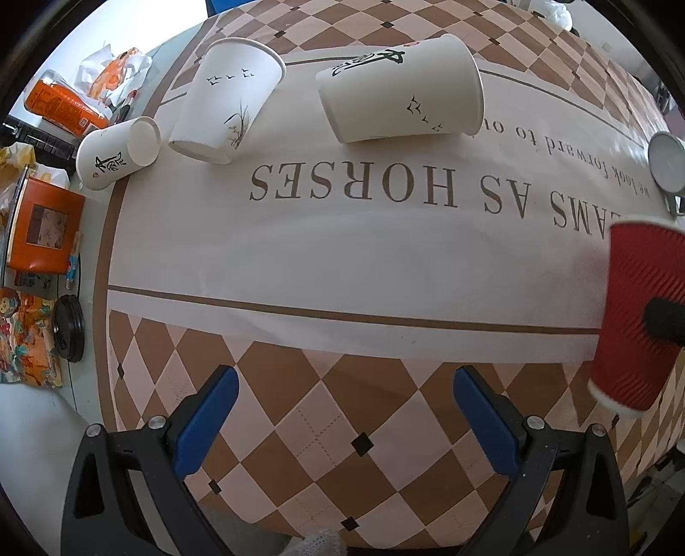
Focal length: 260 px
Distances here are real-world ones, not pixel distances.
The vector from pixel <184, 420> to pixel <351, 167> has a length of seventeen centimetres.
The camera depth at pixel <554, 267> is fourteen centimetres.
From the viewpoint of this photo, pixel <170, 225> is nineteen centimetres away.
